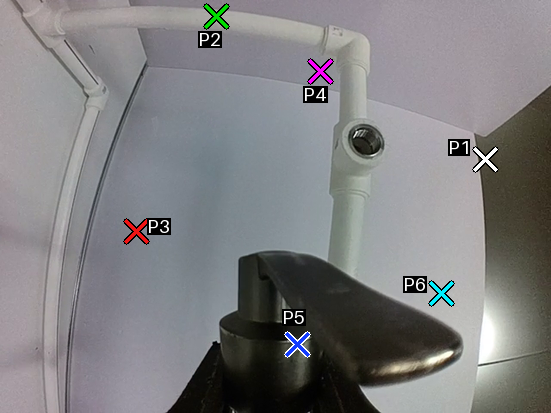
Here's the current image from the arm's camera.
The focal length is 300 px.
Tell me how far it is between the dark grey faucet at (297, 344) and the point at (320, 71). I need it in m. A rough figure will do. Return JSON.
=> {"result_m": 0.67}
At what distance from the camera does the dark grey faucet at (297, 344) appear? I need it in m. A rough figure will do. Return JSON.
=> {"result_m": 0.07}
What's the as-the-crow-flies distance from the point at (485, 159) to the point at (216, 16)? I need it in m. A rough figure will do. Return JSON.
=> {"result_m": 0.86}
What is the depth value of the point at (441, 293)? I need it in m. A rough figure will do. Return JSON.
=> {"result_m": 0.58}
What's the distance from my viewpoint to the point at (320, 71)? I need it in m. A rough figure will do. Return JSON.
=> {"result_m": 0.63}
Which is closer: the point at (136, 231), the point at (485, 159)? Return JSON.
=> {"result": "point at (136, 231)"}
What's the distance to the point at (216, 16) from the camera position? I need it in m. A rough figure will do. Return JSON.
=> {"result_m": 0.25}
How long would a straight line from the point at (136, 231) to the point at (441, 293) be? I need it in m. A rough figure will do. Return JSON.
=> {"result_m": 0.68}
